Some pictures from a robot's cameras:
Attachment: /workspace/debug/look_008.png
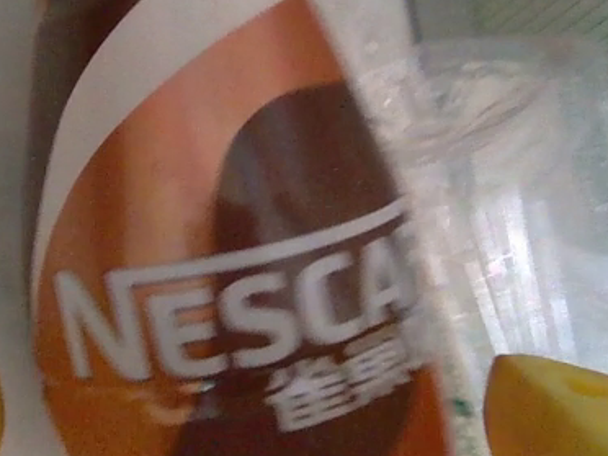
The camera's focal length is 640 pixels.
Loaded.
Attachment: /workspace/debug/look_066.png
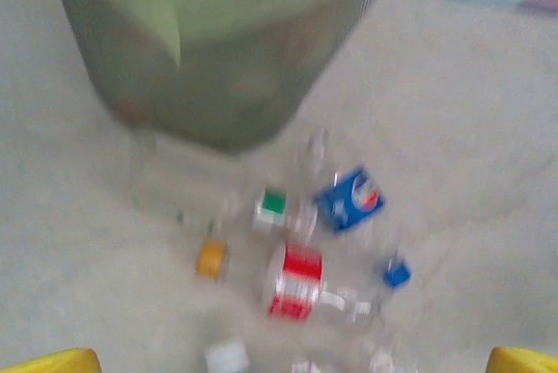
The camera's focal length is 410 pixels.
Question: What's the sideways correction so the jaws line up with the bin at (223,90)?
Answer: 44 mm to the left

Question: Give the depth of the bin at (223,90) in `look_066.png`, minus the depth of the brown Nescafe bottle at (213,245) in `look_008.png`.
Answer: 198 mm

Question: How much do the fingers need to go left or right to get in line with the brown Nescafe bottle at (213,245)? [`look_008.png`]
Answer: 3 mm to the left

